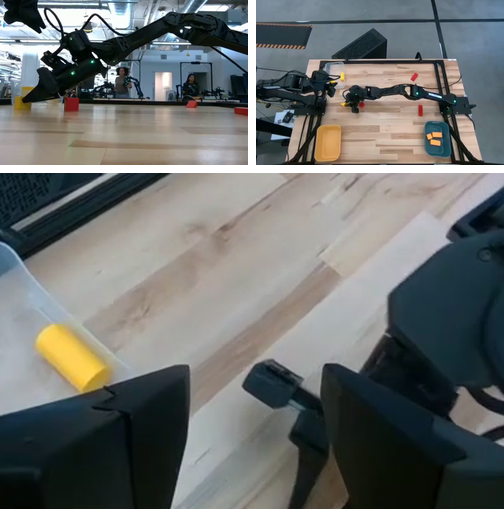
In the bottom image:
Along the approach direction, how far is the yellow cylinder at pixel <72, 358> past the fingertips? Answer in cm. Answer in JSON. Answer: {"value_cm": 19.9}
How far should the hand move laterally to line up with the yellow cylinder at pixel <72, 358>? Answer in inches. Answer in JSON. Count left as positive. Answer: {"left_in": 5.1}
